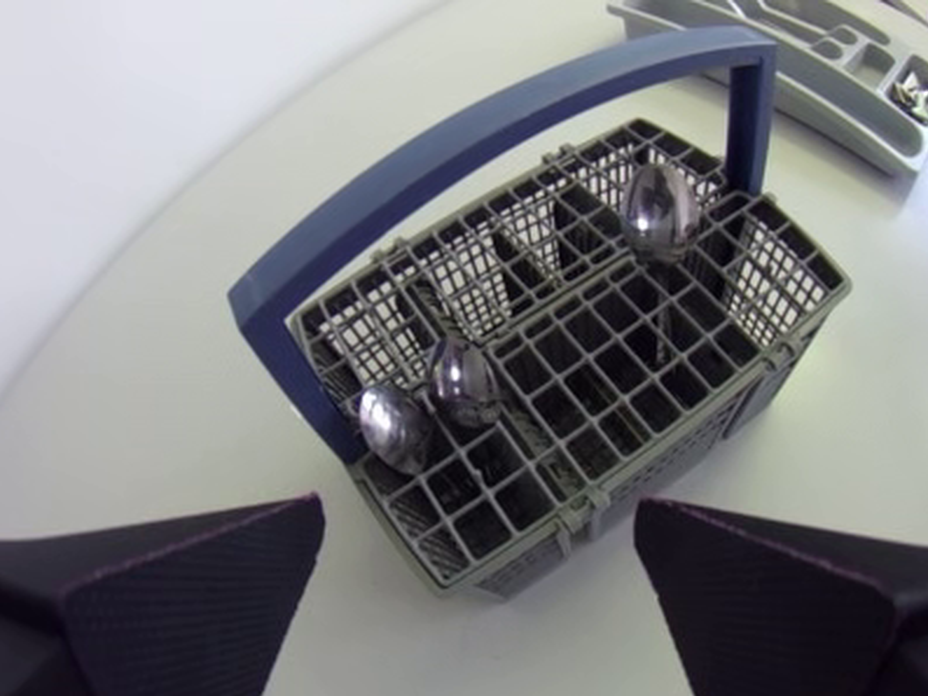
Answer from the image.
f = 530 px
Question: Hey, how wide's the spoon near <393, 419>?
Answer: I'd estimate 0.031 m.

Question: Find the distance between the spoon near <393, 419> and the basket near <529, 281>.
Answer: About 0.094 m.

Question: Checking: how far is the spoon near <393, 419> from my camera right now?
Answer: Its depth is about 0.181 m.

